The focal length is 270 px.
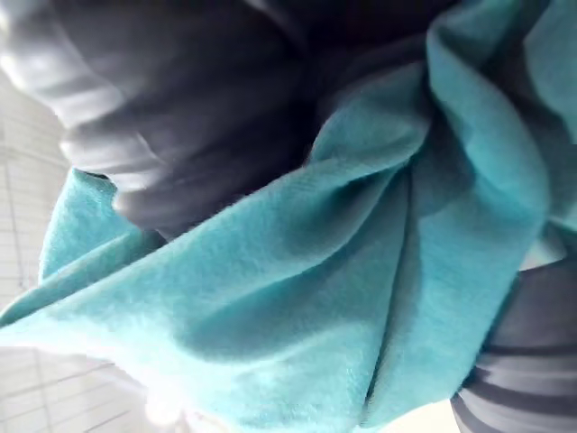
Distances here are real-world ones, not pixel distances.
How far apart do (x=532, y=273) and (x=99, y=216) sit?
0.110 metres

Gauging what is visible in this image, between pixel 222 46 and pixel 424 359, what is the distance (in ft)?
0.256

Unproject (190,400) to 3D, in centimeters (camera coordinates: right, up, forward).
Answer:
(-2.3, -4.5, 7.1)

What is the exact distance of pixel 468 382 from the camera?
0.069 metres

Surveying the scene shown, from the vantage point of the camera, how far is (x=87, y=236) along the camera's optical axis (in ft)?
0.263

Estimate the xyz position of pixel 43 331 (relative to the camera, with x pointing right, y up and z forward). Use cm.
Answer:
(-5.2, -2.3, 6.0)

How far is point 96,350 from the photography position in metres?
0.063

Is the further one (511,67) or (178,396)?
(178,396)

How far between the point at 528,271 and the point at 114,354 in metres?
0.097

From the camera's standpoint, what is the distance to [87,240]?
0.081 m

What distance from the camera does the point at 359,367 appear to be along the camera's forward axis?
61mm

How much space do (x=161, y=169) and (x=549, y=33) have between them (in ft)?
0.243

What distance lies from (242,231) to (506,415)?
7.8 cm

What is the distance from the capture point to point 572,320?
5.5 centimetres

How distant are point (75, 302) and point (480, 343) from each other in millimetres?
91

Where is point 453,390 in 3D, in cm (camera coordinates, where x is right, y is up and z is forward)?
(4.4, -4.2, 6.9)

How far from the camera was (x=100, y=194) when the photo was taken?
0.077 meters

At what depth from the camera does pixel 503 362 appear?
6.2 cm

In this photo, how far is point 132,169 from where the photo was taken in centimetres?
6.0
